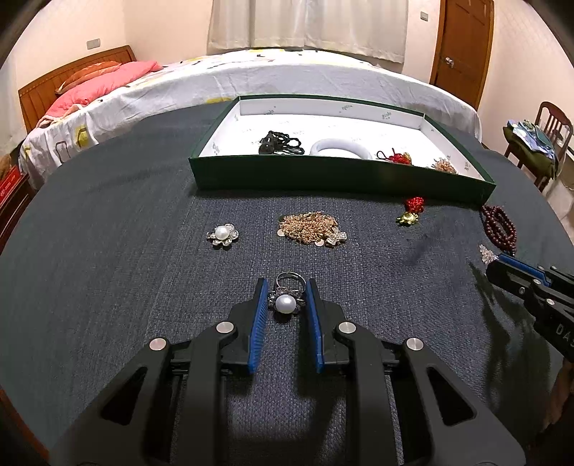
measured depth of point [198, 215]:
17.1 cm.
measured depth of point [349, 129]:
28.8 cm.
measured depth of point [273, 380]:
9.5 cm.
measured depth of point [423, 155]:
25.3 cm.
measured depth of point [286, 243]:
15.4 cm.
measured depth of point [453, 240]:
15.5 cm.
